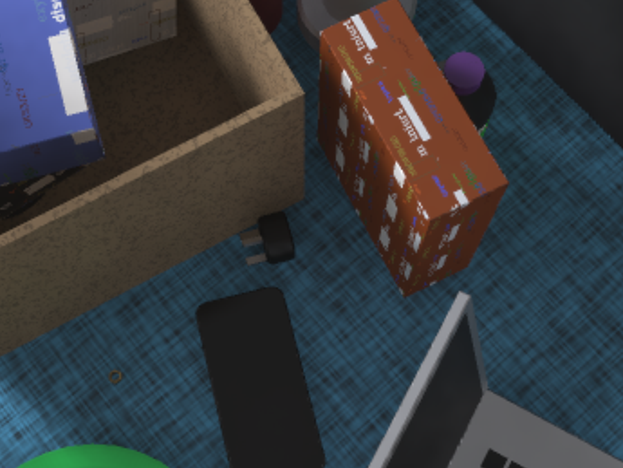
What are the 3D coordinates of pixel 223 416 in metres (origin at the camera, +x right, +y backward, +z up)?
(-0.070, -0.937, -0.144)

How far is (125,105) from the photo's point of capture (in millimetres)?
1021

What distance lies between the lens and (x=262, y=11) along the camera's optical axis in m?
0.995

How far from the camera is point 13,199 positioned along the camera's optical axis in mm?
874

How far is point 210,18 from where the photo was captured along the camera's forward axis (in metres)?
0.948

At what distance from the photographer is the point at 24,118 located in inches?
30.92

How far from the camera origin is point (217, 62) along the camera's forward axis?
3.360 feet

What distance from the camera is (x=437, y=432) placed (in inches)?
32.60

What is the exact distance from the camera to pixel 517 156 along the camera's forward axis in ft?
3.324

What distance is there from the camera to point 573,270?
98.4 cm
